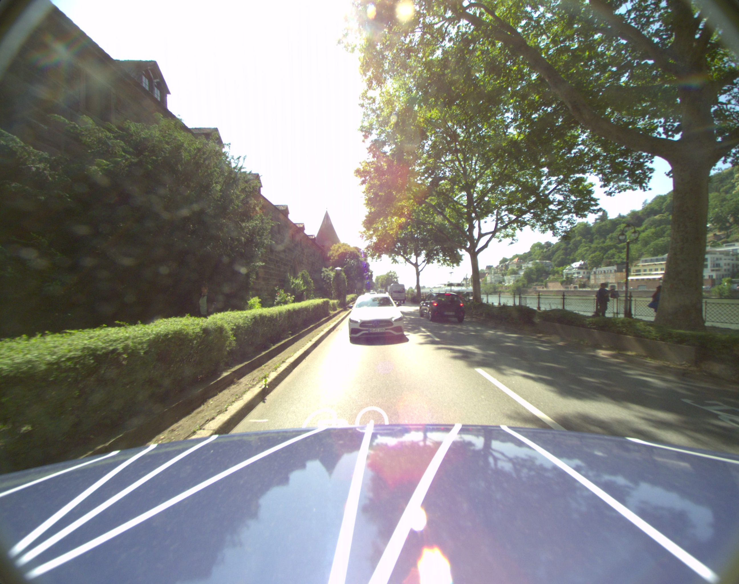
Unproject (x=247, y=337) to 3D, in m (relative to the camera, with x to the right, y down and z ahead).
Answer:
(-2.41, 0.83, 5.06)

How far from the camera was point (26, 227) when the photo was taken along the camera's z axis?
627 cm

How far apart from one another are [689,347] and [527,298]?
15.7m

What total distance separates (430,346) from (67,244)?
918 centimetres

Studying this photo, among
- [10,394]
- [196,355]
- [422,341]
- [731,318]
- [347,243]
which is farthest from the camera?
[347,243]

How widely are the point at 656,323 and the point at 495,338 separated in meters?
4.19

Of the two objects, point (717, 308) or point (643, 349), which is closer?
point (643, 349)

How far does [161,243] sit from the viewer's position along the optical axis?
23.4ft

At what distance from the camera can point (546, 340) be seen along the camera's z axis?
845cm

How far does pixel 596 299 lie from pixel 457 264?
30047 millimetres

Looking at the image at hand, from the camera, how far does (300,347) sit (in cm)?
733

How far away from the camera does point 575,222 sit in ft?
67.8

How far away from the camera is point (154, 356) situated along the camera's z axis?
282cm

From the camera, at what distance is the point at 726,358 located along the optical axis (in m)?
4.47

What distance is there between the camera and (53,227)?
6.82 metres

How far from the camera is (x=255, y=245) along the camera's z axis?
11.5 m

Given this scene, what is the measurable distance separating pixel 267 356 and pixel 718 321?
15.4 m

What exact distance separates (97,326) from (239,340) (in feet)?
22.2

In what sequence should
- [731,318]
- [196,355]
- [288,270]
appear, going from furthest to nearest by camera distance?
[288,270] > [731,318] > [196,355]

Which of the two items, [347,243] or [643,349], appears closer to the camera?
[643,349]

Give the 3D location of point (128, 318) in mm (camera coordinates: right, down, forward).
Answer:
(-8355, 803, 8950)

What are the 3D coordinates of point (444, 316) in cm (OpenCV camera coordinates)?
(331, 99, 1174)
